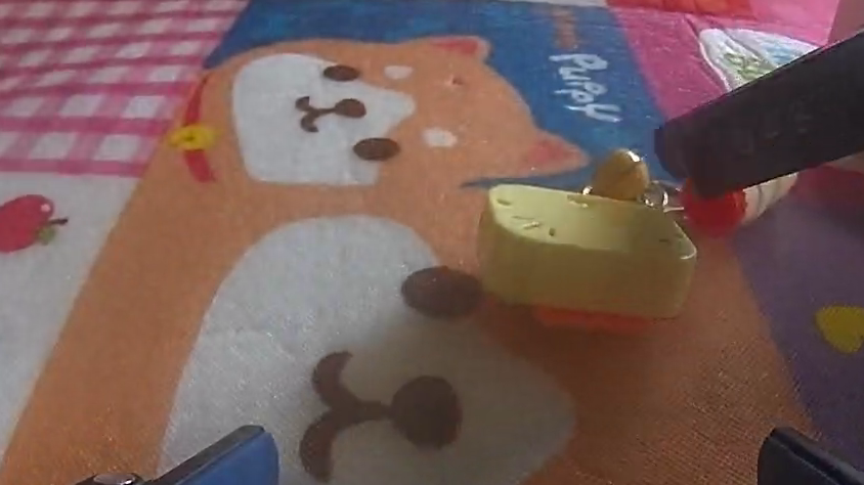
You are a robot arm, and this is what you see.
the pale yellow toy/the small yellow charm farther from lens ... the small yellow charm
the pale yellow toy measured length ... 55 mm
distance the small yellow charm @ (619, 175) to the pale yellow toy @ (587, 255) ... 59 mm
